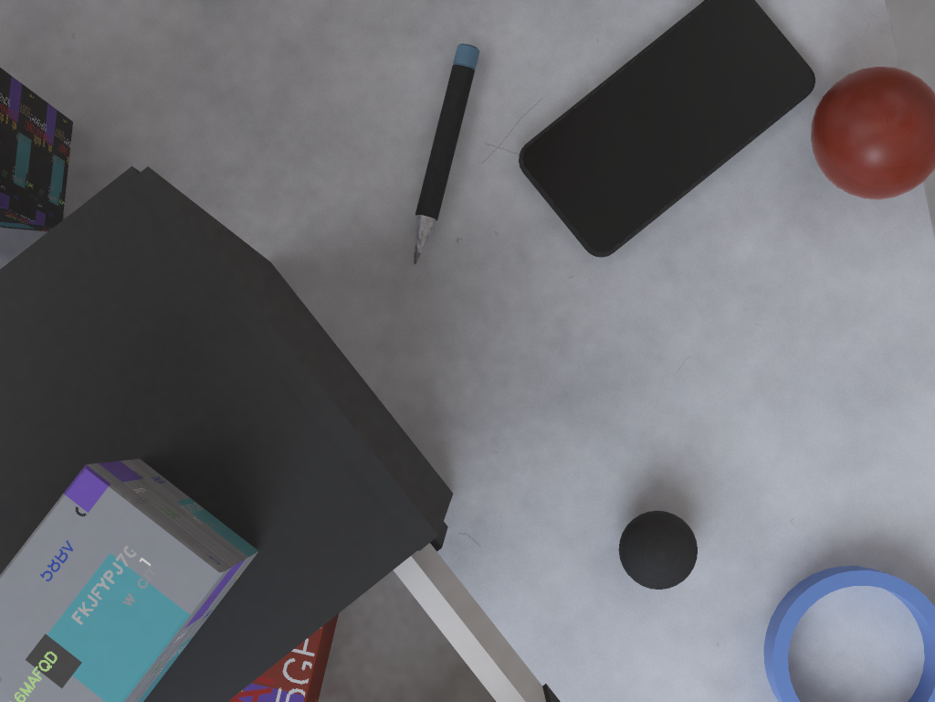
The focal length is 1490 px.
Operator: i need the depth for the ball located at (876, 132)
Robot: 725 mm
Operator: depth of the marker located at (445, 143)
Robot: 780 mm
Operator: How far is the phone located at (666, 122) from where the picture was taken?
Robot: 783 mm
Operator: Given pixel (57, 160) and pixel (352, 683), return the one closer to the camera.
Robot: pixel (352, 683)
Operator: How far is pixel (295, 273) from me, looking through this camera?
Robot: 789 mm
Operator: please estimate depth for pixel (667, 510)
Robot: 782 mm
